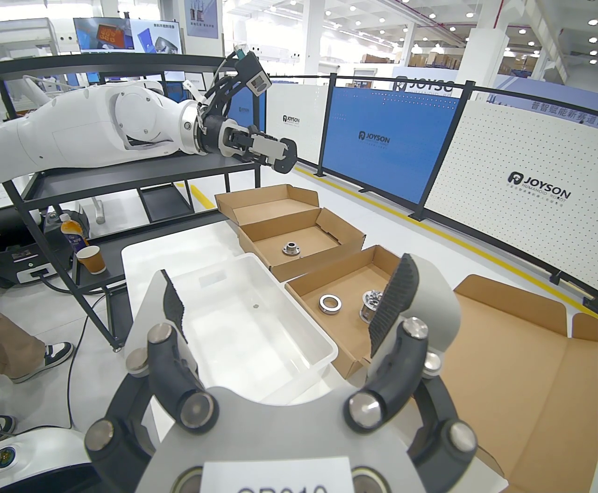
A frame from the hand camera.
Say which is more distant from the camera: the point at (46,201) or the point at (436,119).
the point at (436,119)

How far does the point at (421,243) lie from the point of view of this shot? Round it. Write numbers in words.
five feet

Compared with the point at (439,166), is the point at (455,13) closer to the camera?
no

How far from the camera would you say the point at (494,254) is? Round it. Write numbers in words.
five feet

